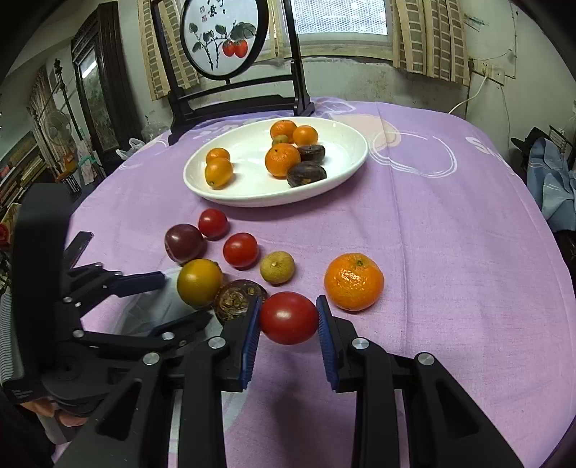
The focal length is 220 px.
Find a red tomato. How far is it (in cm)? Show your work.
Pixel: (288, 318)
Endpoints: (289, 291), (289, 345)
Size in pixels = 345 - 291 = 54 px
Actual size: about 2.7 cm
Distance from the camera = focal length * actual size / size in pixels = 220 * 2.7 / 54 = 11.0 cm
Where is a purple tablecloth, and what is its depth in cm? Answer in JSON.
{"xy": [450, 252], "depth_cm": 16.5}
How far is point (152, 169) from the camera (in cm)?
37.3
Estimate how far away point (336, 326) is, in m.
0.089
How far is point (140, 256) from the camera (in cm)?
22.0
